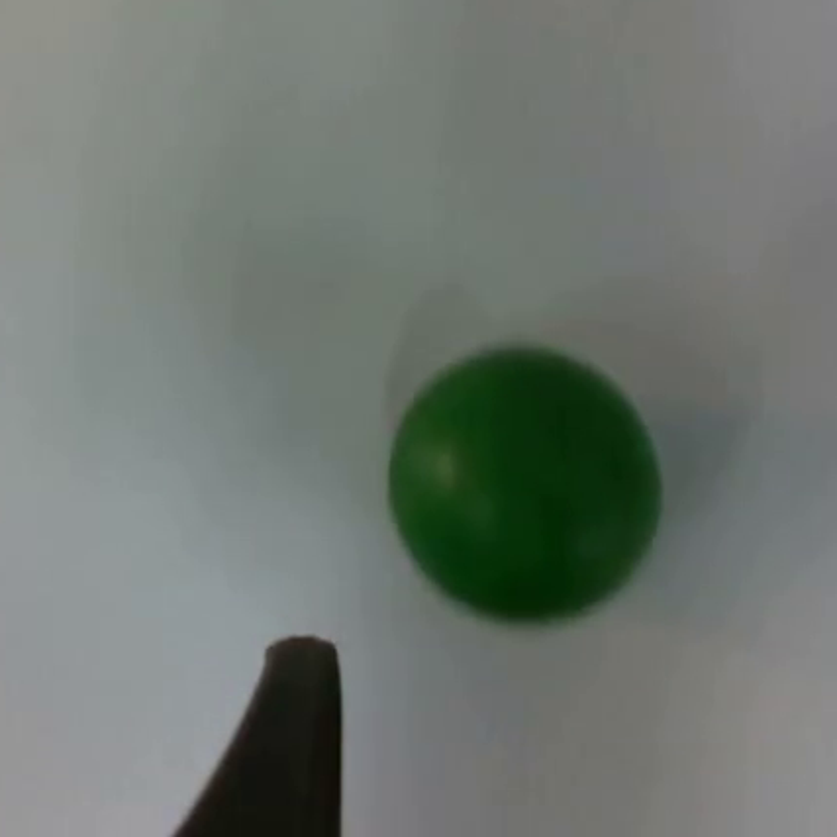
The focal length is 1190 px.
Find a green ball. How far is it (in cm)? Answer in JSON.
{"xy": [526, 492], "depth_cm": 18.5}
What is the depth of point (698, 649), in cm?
22.5
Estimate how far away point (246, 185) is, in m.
0.22
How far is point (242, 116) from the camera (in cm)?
22.3
